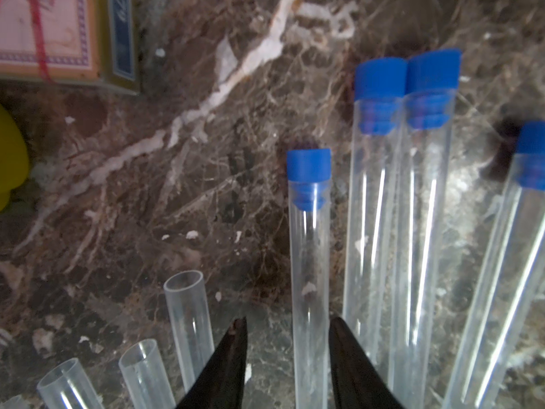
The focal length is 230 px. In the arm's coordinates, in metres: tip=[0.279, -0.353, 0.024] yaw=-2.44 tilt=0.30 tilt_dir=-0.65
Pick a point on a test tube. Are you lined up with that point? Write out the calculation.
Test tube: pixel (309, 255)
Spot straight below the gripper: (286, 314)
Offset right in the picture ≈ 0.010 m
Offset up in the picture ≈ 0.027 m
Picture right, in the arm's axes = (cos(yaw), sin(yaw)) = (cos(-2.44), sin(-2.44)) = (-0.764, -0.645)
Picture up, in the arm's axes = (-sin(yaw), cos(yaw)) = (0.645, -0.764)
Move = offset right * picture right + offset up * picture up = 0.010 * (-0.764, -0.645) + 0.027 * (0.645, -0.764) = (0.010, -0.027) m
Target = tip + move = (0.279, -0.353) + (0.010, -0.027) = (0.289, -0.380) m
Length of the move = sqrt(0.010^2 + (-0.027)^2) = 0.029 m
Lined up (within 0.02 m)? 0.029 >= 0.02, so no
